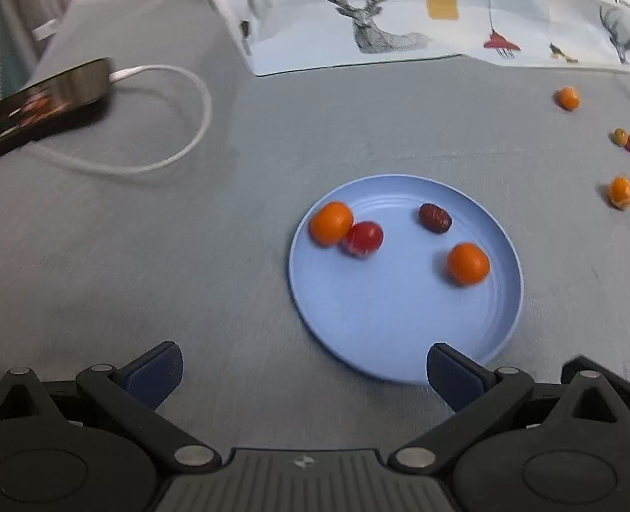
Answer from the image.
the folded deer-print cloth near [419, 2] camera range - 53.4 cm
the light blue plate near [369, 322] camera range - 29.1 cm
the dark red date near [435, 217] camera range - 32.8 cm
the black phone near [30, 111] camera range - 19.8 cm
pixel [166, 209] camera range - 23.3 cm
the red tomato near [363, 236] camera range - 30.8 cm
